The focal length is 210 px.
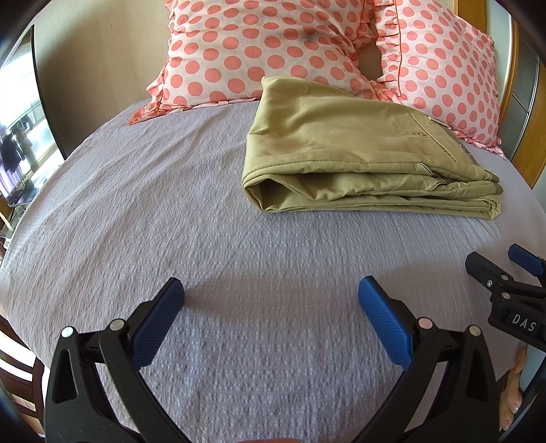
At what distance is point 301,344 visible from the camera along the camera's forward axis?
0.311ft

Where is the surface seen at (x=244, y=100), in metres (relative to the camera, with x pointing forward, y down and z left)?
(0.313, -0.210, 0.048)

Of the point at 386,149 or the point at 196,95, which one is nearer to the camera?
the point at 386,149

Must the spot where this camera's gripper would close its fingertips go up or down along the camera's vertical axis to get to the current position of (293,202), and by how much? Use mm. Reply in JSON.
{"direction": "up", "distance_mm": 49}

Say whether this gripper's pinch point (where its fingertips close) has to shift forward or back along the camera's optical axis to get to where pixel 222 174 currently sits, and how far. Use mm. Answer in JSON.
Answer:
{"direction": "forward", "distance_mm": 51}

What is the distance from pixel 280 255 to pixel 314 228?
0.106 ft

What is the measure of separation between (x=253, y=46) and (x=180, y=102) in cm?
16.4

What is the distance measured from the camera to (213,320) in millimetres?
102

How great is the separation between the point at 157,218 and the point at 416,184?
20.5cm

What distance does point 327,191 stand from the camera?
0.460 feet

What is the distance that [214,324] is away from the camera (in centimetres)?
10.1

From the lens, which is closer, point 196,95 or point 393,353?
point 393,353

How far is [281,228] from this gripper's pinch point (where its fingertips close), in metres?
0.03

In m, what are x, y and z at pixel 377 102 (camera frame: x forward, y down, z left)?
(0.244, -0.176, -0.154)

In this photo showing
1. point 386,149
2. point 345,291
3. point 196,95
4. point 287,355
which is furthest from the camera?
point 196,95

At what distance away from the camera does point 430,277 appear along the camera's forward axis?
0.11m

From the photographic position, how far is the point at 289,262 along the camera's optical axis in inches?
4.97

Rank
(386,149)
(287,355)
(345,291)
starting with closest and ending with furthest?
1. (287,355)
2. (345,291)
3. (386,149)

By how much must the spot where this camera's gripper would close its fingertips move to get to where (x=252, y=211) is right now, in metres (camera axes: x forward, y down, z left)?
(0.022, -0.043, 0.014)

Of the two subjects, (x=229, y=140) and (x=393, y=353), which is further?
(x=229, y=140)

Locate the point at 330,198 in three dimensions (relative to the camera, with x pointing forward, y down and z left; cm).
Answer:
(14.1, -1.7, -4.0)

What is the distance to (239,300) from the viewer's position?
0.11 metres

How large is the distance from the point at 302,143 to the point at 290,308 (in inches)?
5.63

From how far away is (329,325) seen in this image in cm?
10.0

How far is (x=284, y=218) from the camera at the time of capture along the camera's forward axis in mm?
149

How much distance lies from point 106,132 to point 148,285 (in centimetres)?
37.0

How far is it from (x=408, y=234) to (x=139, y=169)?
0.881 ft
